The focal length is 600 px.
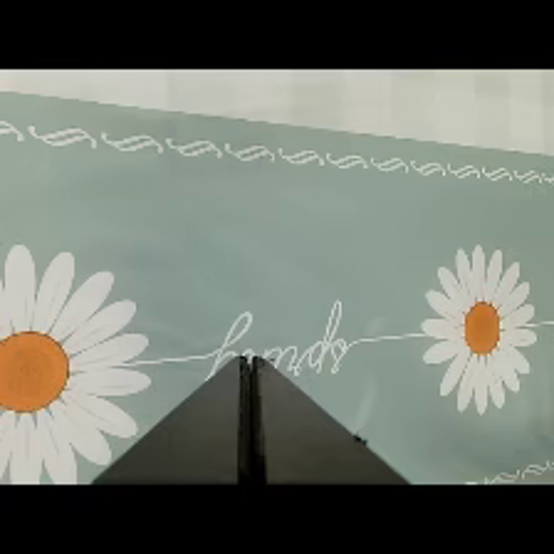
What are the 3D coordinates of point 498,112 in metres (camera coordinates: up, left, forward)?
(0.129, -0.178, 0.440)

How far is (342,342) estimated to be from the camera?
377 millimetres

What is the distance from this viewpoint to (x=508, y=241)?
0.449 metres

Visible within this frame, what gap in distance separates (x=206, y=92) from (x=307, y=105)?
0.220 ft

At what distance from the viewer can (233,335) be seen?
0.339m

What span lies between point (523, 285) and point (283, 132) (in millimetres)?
236

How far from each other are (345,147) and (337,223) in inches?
1.92

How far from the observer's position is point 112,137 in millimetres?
303

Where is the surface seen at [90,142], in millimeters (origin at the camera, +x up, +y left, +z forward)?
(72, 84, 297)

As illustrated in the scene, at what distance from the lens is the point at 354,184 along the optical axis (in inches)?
14.89

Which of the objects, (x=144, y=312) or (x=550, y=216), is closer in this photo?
(x=144, y=312)

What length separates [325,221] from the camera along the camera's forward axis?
14.49 inches

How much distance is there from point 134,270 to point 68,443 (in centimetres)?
9.3

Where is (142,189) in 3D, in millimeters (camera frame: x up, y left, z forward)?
(51, 61, 311)

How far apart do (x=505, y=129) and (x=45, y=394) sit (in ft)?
1.212

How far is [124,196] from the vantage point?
307mm

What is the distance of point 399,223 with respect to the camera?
397mm

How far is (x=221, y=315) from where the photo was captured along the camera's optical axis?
335 mm

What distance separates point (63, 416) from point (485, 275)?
0.310 m

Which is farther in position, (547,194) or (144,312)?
(547,194)

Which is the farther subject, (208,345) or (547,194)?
(547,194)
